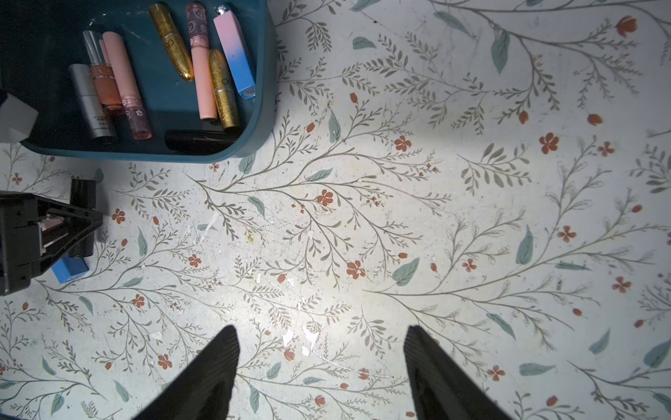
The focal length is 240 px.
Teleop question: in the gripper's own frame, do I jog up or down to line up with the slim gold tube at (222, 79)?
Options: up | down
up
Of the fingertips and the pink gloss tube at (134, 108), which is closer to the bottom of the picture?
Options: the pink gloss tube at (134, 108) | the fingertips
the fingertips
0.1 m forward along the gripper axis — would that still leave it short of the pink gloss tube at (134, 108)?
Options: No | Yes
Yes
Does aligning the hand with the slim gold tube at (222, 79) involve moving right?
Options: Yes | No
No
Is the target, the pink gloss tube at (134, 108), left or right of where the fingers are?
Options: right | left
left
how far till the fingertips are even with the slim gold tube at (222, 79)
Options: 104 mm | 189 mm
189 mm
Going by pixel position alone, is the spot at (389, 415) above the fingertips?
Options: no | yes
no
